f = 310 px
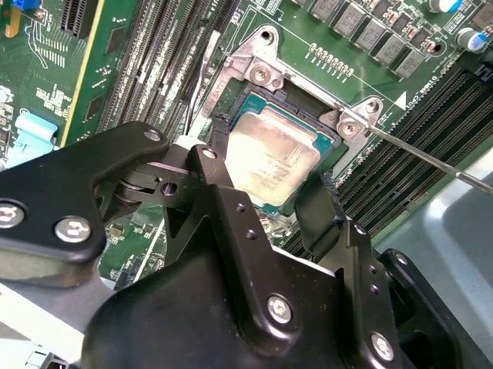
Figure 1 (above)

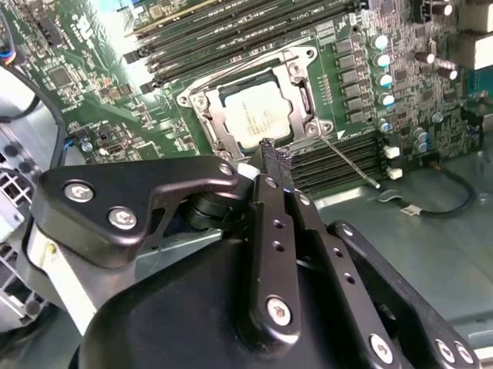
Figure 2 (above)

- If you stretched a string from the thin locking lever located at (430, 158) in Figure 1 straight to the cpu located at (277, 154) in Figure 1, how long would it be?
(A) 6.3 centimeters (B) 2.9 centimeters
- A
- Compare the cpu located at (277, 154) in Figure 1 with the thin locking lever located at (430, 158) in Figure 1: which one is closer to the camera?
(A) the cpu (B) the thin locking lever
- B
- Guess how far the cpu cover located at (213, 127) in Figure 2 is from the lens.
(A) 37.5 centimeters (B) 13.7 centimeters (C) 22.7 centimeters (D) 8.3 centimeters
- C
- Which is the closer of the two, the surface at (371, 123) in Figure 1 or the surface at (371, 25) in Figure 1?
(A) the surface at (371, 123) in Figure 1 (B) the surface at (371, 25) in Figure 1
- B
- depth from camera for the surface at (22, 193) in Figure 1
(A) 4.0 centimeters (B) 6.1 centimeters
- B
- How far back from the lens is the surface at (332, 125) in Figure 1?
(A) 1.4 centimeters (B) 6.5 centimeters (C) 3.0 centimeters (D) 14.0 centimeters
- D
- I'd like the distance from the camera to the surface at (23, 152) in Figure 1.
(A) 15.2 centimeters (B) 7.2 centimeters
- A
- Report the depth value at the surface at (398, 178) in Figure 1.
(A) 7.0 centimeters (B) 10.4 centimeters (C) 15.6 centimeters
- C
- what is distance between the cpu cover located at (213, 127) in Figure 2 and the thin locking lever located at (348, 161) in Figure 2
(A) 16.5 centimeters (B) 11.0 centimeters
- B
